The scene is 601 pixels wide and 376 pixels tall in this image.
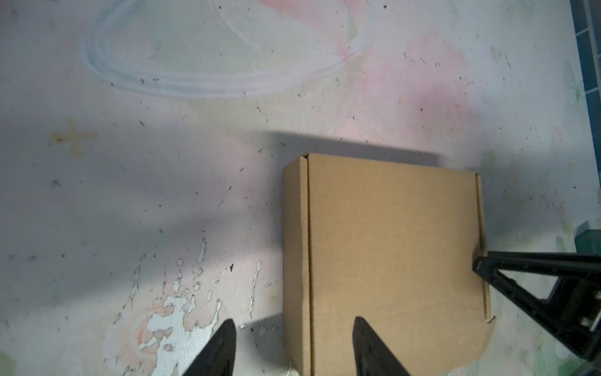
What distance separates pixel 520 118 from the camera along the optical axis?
1.112 ft

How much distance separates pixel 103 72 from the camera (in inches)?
5.84

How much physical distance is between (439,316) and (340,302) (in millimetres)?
108

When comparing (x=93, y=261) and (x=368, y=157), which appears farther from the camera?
(x=368, y=157)

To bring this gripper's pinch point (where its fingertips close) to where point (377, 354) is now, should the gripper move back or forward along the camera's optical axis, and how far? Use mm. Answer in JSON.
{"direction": "back", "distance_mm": 26}

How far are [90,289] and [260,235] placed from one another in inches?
4.58

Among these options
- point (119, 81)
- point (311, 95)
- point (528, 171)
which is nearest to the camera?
point (119, 81)

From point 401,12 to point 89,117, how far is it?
0.337 meters

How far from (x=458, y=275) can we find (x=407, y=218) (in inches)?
3.14

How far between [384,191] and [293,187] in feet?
0.252

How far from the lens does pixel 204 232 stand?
16.4 cm

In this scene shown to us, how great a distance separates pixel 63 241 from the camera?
5.31 inches

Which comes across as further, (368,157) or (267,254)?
(368,157)

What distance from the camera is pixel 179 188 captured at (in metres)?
0.160

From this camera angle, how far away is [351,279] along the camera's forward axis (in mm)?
157

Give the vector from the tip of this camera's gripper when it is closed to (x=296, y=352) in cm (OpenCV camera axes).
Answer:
(0.4, 4.8, 5.8)

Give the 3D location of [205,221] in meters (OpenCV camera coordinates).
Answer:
(-0.068, 0.012, 0.165)

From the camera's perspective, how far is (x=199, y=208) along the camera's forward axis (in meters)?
0.164

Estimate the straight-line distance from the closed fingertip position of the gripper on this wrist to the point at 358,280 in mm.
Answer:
83

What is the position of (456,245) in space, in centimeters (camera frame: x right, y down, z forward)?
(15.8, 3.6, 20.2)

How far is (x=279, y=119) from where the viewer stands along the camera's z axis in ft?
0.628

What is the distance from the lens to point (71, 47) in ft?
0.470

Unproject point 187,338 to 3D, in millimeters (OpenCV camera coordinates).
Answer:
(-77, 91, 155)

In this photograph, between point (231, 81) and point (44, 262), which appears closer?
point (44, 262)

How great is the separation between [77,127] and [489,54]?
19.88 inches

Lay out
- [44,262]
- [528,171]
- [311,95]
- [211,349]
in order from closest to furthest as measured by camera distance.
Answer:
[211,349] → [44,262] → [311,95] → [528,171]

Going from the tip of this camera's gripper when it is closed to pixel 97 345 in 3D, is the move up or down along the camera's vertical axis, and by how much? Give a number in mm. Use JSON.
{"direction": "down", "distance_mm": 34}
